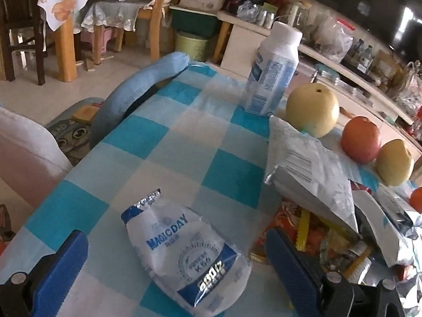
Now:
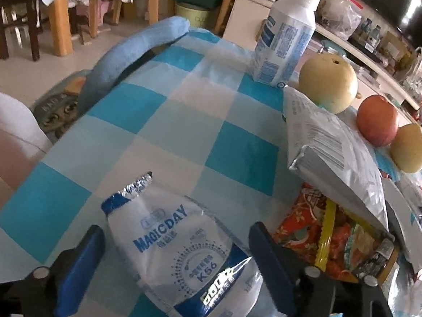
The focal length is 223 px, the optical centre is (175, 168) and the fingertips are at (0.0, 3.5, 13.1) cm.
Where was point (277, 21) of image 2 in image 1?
[264, 58]
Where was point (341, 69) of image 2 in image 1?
[323, 97]
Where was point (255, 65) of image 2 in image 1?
[246, 97]
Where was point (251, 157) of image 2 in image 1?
[241, 177]
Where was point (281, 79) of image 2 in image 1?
[269, 109]
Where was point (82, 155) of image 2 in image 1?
[100, 175]
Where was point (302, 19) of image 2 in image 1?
[286, 55]
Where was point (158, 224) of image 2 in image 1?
[165, 229]
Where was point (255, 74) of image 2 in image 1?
[246, 105]
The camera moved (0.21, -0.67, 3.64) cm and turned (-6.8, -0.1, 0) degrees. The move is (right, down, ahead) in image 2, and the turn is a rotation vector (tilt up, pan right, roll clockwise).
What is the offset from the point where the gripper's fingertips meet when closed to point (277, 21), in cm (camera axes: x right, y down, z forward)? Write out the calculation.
In image 1: (264, 58)
Lens distortion: too large to triangulate
Depth ~ 18.2 cm
Right of the camera ~ 10.9 cm
Down from the camera ~ -15.8 cm
From the fingertips = (right, down, depth) - fingertips = (10.9, -15.8, 18.2) - (0.0, 3.5, 13.1) = (10.9, -19.3, 5.1) cm
Between the fingers? no
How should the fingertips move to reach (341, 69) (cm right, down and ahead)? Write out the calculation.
In image 1: (323, 97)
Lens distortion: too large to triangulate
Depth ~ 19.1 cm
Right of the camera ~ 19.9 cm
Down from the camera ~ -11.9 cm
From the fingertips = (right, down, depth) - fingertips = (19.9, -11.9, 19.1) - (0.0, 3.5, 13.1) = (19.9, -15.4, 6.0) cm
Between the fingers? no
